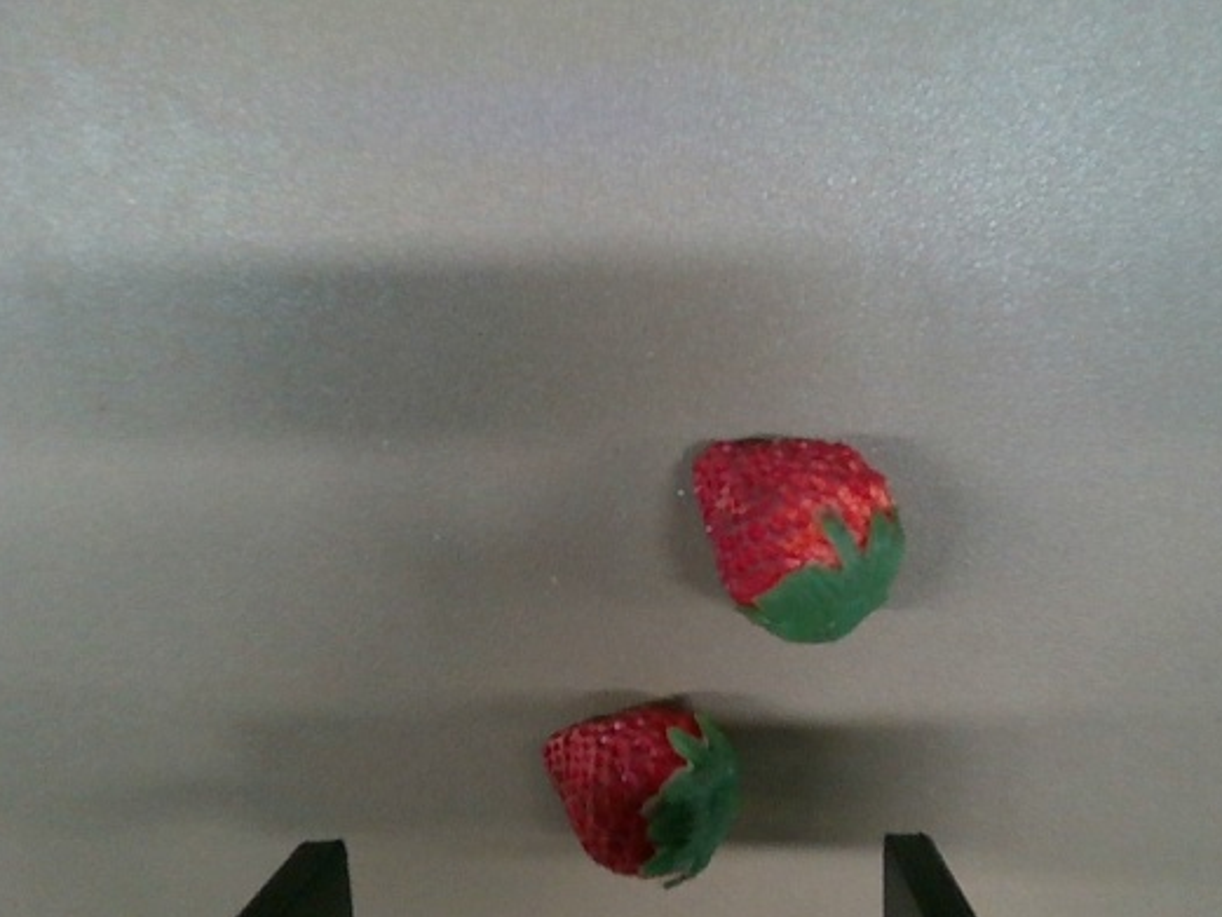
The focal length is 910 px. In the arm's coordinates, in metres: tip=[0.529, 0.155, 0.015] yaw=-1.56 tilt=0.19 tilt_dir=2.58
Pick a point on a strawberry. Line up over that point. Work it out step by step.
Strawberry: at (643, 775)
Spot straight below the gripper: (619, 857)
Offset right in the picture ~ 0.005 m
Offset up in the picture ~ 0.019 m
Picture right, in the arm's axes = (cos(yaw), sin(yaw)) = (cos(-1.56), sin(-1.56)) = (0.011, -1.000)
Picture up, in the arm's axes = (-sin(yaw), cos(yaw)) = (1.000, 0.011)
Move = offset right * picture right + offset up * picture up = 0.005 * (0.011, -1.000) + 0.019 * (1.000, 0.011) = (0.019, -0.005) m
Target = tip + move = (0.529, 0.155) + (0.019, -0.005) = (0.548, 0.150) m
Distance to move = sqrt(0.019**2 + (-0.005)**2) = 0.01965 m
Lined up before moving (within 0.02 m)? 0.01965 < 0.02, so yes
